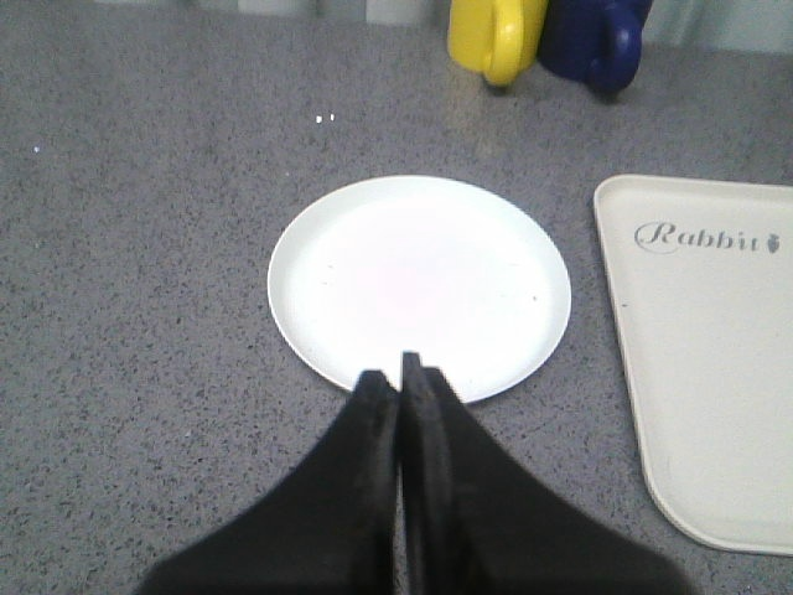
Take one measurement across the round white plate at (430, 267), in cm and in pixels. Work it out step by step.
Actual size ≈ 18.4 cm
Edges: (269, 270), (570, 302)
Size in the image = √((570 − 269)² + (302 − 270)²) = 303 px
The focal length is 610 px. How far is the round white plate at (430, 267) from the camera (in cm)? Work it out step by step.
Depth = focal length × actual size ÷ size in the image = 610 × 18.4 ÷ 303 = 37.0 cm
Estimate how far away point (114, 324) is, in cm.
36.5
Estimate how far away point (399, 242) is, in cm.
41.9
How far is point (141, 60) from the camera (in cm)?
56.9
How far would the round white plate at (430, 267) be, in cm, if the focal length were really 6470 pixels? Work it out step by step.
Depth = focal length × actual size ÷ size in the image = 6470 × 18.4 ÷ 303 = 392.9 cm
